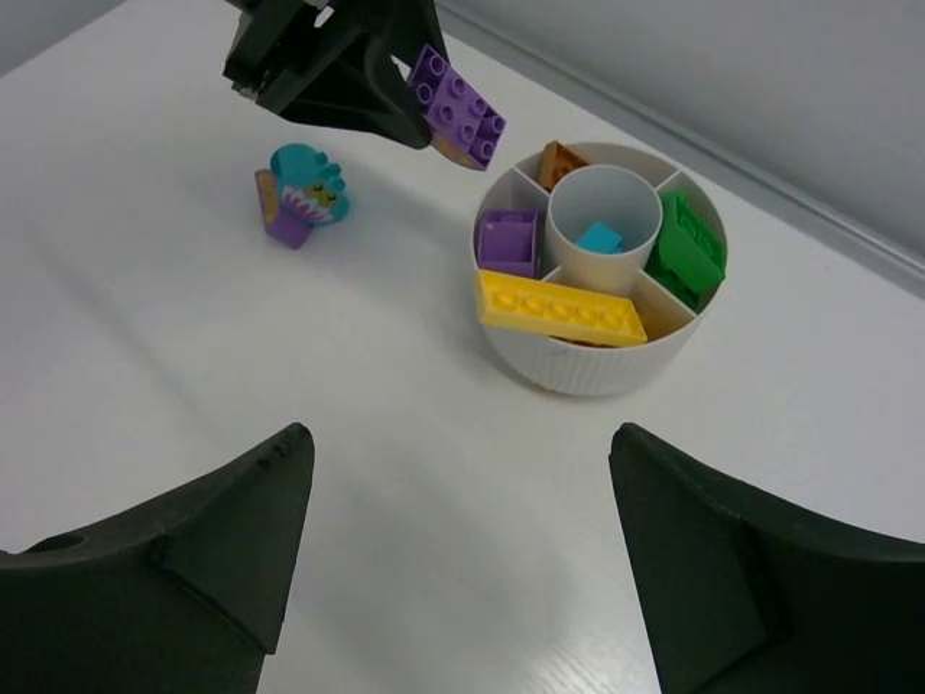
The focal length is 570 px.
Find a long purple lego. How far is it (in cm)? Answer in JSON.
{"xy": [467, 126], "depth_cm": 29.7}
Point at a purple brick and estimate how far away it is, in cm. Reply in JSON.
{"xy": [506, 249], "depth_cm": 32.8}
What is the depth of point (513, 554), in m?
0.34
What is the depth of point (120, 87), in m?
0.55
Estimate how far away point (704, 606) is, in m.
0.09
